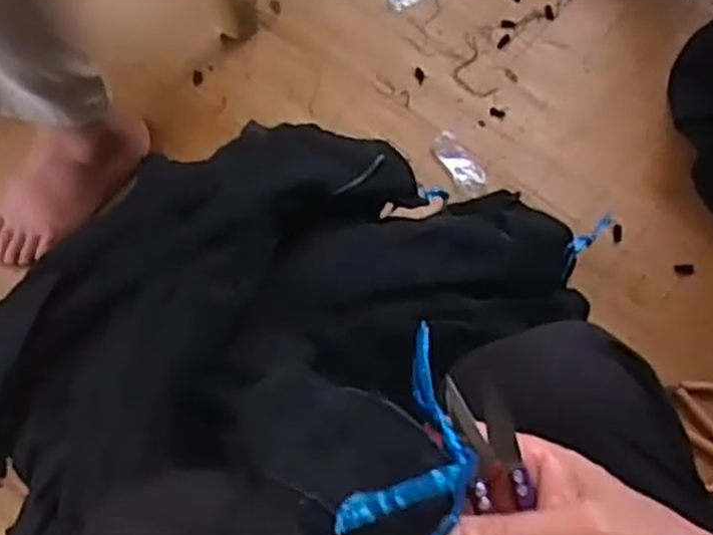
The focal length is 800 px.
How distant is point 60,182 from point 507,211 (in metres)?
0.491

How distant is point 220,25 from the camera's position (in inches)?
39.90

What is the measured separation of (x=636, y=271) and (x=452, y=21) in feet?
1.261

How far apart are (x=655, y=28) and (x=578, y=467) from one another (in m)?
0.862

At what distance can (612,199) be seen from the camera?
90.6cm

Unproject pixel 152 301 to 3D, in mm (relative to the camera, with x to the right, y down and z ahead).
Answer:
(-176, 30, 684)

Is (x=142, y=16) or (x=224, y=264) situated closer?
(x=224, y=264)

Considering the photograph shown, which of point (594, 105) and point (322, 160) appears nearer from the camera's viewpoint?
point (322, 160)

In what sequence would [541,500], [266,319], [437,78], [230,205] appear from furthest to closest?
1. [437,78]
2. [230,205]
3. [266,319]
4. [541,500]

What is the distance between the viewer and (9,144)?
950 millimetres

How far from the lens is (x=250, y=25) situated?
101.1 cm

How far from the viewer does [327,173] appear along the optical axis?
2.571 ft

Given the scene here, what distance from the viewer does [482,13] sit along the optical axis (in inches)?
40.00

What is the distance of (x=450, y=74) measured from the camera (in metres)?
0.986

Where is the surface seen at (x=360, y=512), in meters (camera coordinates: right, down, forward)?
(0.001, 0.072, 0.233)

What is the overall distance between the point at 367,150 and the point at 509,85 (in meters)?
0.271

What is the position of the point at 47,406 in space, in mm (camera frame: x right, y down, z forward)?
(-273, 122, 689)

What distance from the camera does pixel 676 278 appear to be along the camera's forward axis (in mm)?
867

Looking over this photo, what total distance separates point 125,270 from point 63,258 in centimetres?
6.4

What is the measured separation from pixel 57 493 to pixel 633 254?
633 millimetres

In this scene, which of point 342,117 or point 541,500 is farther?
point 342,117

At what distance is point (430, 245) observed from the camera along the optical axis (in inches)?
29.02

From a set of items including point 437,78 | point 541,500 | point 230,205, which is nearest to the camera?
point 541,500
